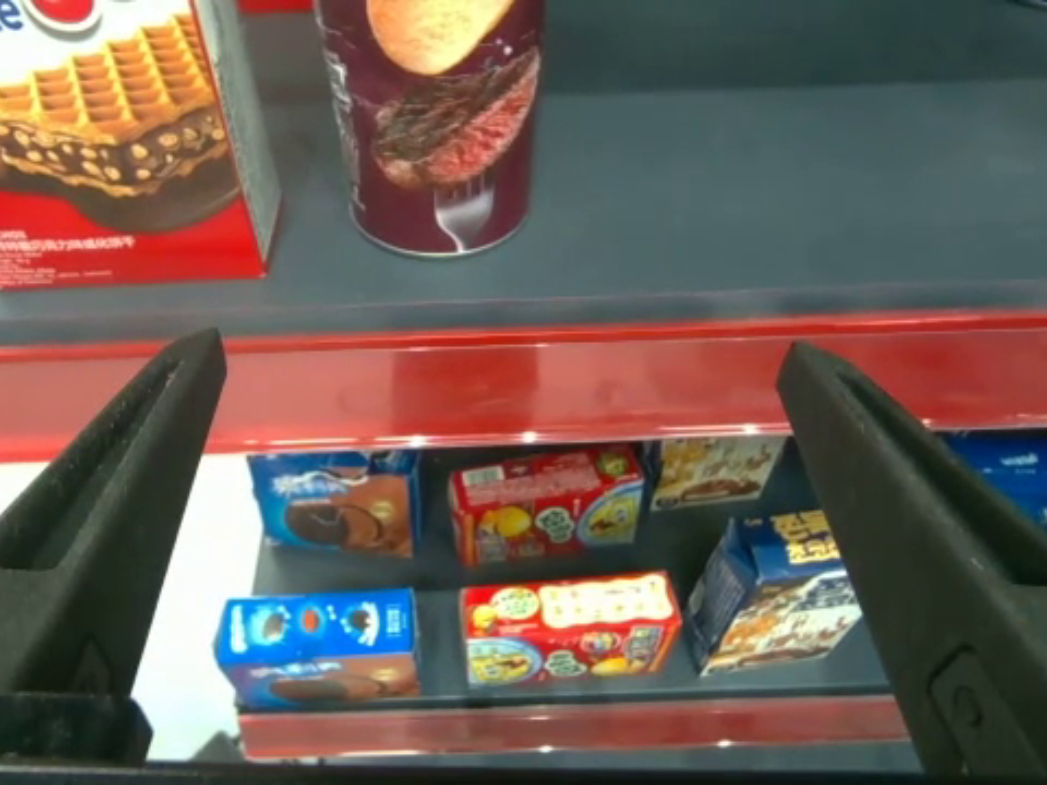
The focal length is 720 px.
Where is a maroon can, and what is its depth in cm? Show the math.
Pixel: (435, 121)
Opposite edges: (339, 128), (528, 128)
Span in the image = 528 − 339 = 189 px
Physical span ≈ 5.6 cm
Distance = focal length × physical span / span in the image = 720 × 5.6 / 189 = 21.3 cm
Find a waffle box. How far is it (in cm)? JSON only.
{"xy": [97, 131], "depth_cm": 18.3}
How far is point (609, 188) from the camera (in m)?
0.256
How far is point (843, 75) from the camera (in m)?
0.308
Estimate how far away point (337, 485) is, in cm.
50.2
